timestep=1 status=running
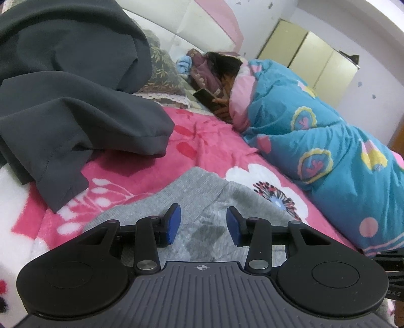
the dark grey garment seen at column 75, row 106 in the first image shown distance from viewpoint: 5.2 in
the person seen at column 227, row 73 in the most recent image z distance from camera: 29.9 in
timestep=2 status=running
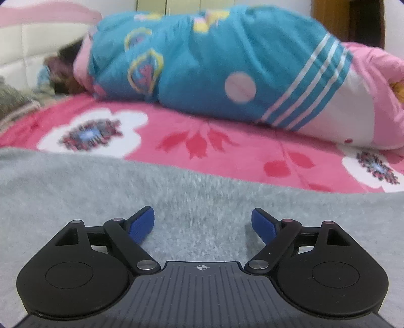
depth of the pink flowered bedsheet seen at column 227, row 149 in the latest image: 11.9 in
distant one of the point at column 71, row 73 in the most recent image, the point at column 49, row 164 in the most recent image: The point at column 71, row 73 in the most recent image
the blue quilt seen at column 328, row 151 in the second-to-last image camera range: 17.6 in
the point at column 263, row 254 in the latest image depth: 2.6 in
